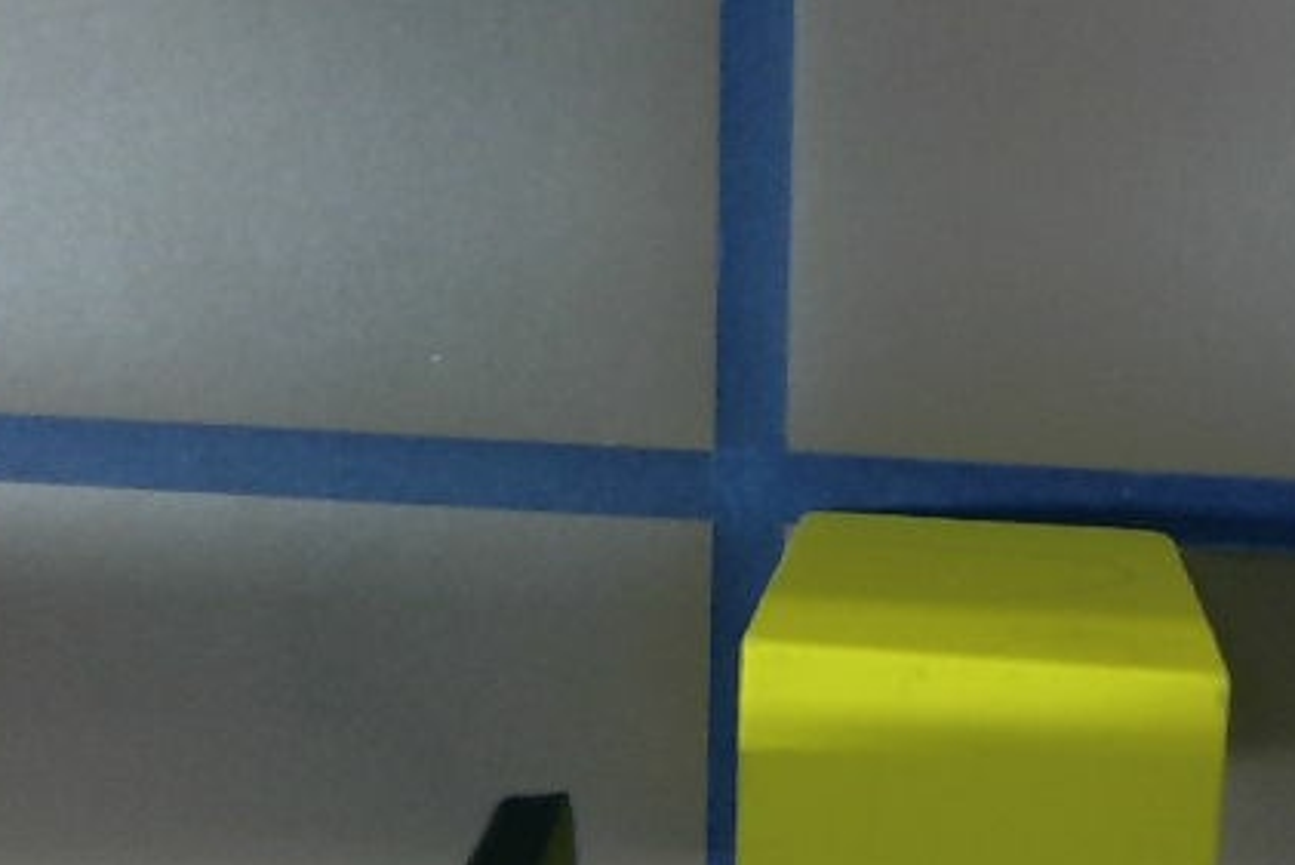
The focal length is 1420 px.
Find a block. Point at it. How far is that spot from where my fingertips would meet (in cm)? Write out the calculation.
Where the fingertips would meet: pixel (961, 830), depth ~ 16.0 cm
Block: pixel (982, 706), depth ~ 14.2 cm
Ahead = object depth - fingertip depth = 14.2 - 16.0 = -1.8 cm
Right of the fingertips ~ 0.1 cm
Down from the fingertips ~ -1.9 cm
Total distance = sqrt(ahead**2 + right**2 + down**2) = sqrt((-1.8)**2 + 0.1**2 + (-1.9)**2) = 2.6 cm
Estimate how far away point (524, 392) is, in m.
0.197
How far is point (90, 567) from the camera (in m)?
0.207
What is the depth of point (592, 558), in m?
0.199
